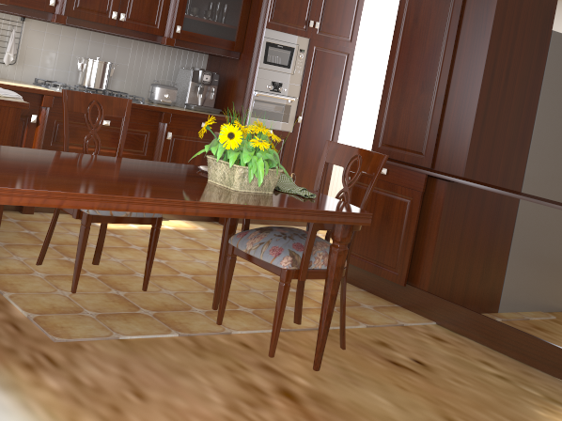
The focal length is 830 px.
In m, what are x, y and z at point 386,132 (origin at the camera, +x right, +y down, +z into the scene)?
(0.66, -0.48, 5.18)

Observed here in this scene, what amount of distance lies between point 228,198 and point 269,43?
13.1 ft

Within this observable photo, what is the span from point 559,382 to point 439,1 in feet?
7.30

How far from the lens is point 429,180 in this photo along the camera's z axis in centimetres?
478

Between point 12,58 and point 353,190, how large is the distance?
8.25ft

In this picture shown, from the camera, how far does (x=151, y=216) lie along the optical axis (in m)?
3.34

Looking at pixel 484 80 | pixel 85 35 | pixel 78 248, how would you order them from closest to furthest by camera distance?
pixel 78 248
pixel 484 80
pixel 85 35

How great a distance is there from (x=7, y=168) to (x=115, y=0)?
11.6 feet

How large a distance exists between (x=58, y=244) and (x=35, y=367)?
184 centimetres

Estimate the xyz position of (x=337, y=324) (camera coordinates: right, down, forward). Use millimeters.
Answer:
(281, 560, 4266)

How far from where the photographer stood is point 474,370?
3995 millimetres

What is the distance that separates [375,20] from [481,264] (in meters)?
3.42

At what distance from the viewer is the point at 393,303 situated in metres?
4.94

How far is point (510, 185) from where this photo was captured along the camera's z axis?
504 cm

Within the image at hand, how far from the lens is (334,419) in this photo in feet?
10.1

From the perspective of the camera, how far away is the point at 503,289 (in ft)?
17.1

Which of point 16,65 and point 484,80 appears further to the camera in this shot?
point 16,65

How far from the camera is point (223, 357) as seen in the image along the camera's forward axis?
348 cm

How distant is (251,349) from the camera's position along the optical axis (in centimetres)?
366

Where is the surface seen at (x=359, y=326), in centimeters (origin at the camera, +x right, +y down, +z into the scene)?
(39, 58, 432)

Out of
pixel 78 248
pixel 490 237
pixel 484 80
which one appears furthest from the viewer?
pixel 490 237

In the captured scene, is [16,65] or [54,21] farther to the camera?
[16,65]

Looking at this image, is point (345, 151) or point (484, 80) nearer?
point (345, 151)
